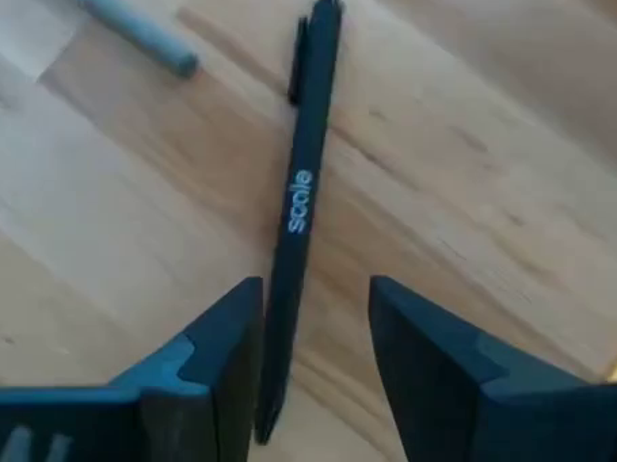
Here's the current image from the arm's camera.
Q: In a photo editor, should I drag the grey crayon near (106,7) right or left to bring it horizontally closer to the black pen near (312,80)?
A: Right
Q: If the frame were rotated by one half-turn, where would the grey crayon near (106,7) sit relative to the black pen near (312,80), left or right?
A: Right
